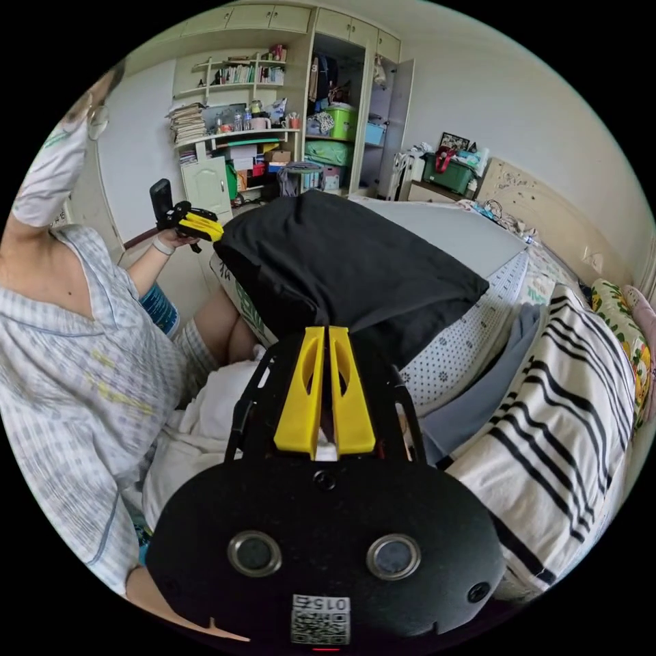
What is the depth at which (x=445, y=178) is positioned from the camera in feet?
4.964

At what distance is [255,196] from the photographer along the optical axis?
2.200 m

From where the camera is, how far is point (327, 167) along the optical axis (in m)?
2.014

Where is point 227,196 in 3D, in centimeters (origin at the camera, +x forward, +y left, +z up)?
(158.5, 107.9, 144.5)

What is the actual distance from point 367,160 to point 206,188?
232.3 centimetres

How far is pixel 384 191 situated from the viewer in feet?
7.946

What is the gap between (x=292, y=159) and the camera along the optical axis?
1720 mm

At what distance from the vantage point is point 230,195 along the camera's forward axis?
174.9cm

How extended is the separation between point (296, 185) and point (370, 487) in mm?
2457

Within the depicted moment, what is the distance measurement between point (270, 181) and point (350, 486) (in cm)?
274.7

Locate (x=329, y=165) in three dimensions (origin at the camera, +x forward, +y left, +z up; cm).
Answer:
(200.8, 0.6, 222.0)

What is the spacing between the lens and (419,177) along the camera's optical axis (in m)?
1.707

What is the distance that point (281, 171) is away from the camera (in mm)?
1468

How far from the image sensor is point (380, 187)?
8.111 ft

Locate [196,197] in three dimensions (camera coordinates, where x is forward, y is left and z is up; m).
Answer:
(1.380, 1.334, 1.351)
